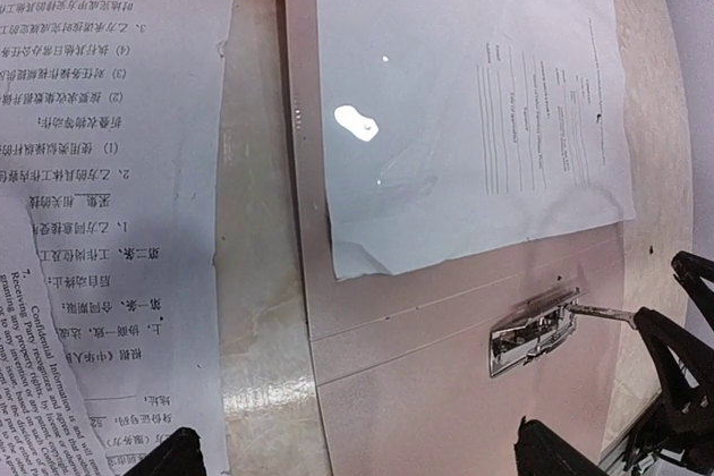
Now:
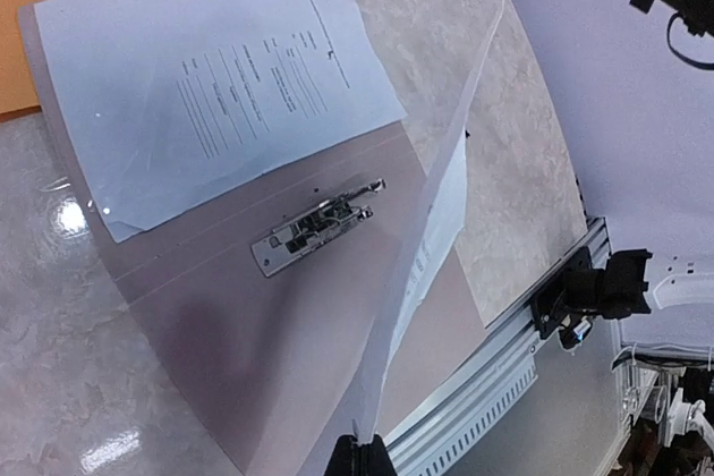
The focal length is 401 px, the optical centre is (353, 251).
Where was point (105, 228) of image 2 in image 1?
[330, 248]
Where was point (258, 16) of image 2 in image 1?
[555, 35]
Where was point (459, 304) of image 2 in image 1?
[597, 428]
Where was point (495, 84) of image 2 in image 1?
[672, 202]
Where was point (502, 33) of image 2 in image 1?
[681, 150]
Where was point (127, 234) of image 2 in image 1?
[359, 269]
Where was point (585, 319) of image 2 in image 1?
[651, 453]
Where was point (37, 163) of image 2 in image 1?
[239, 75]
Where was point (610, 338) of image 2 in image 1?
[653, 474]
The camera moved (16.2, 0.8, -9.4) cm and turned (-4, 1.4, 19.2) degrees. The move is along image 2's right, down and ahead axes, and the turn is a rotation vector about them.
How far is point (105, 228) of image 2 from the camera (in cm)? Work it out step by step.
Same point in image 1: (330, 248)
Lens distortion: too large to triangulate
Estimated depth: about 25.0 cm
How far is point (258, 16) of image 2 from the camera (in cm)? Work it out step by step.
Same point in image 1: (555, 35)
Lens distortion: too large to triangulate
Estimated depth: about 31.3 cm
